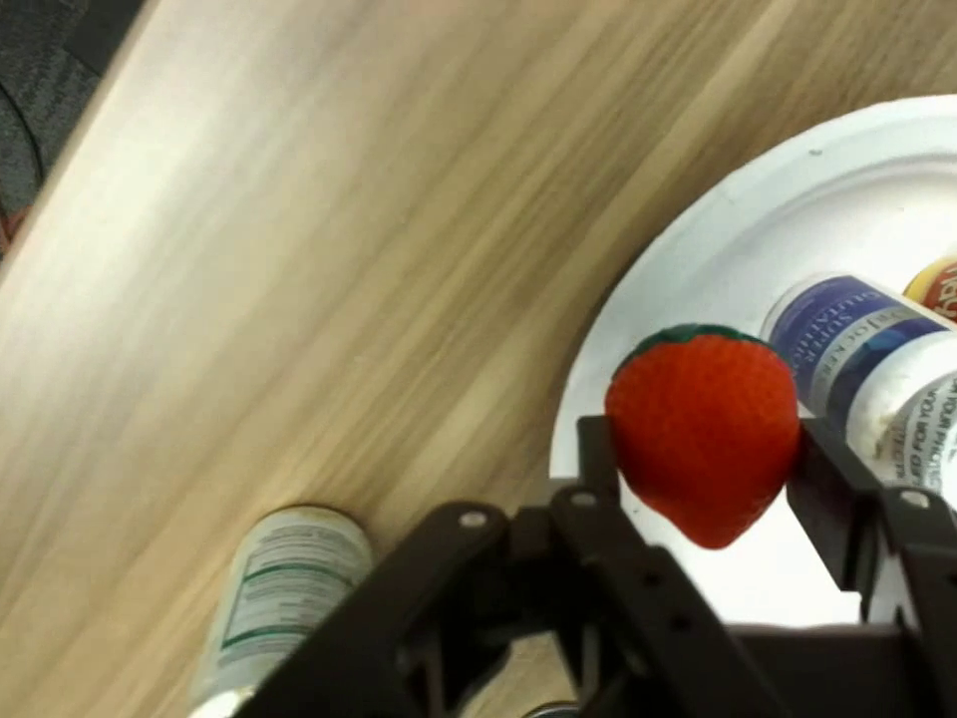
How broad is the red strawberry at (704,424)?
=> 4.3 centimeters
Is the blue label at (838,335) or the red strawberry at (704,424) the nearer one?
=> The red strawberry
